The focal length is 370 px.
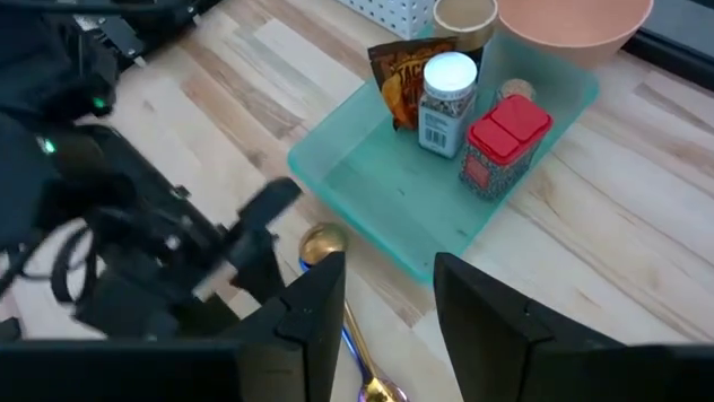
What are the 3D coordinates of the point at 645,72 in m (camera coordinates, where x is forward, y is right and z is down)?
(0.416, 0.328, -0.146)

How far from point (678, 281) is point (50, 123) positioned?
483 millimetres

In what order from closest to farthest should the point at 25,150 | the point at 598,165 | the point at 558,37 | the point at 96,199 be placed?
1. the point at 25,150
2. the point at 96,199
3. the point at 598,165
4. the point at 558,37

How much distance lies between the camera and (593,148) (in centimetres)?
38.7

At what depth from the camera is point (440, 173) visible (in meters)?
0.401

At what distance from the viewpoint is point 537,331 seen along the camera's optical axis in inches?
2.42

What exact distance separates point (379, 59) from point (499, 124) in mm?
122

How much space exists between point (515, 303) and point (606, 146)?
39.7 cm

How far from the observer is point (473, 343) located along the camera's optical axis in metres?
0.078

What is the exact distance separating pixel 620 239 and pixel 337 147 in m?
0.294

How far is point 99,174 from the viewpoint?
0.688 feet

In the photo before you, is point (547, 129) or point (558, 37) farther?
point (558, 37)

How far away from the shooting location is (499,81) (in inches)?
16.29

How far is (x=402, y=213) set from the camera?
388mm

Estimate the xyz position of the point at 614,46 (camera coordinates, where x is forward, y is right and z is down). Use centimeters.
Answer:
(35.2, 24.7, -14.8)

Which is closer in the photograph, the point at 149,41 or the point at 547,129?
the point at 547,129

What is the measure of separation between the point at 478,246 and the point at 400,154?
0.437 feet

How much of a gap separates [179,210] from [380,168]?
0.225m

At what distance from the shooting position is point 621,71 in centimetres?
42.1

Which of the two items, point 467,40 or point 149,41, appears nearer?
point 467,40

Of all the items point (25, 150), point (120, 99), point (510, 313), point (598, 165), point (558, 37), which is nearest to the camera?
point (510, 313)

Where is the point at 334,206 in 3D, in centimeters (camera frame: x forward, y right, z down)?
(36.5, -2.1, 0.5)

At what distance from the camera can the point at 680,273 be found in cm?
32.3
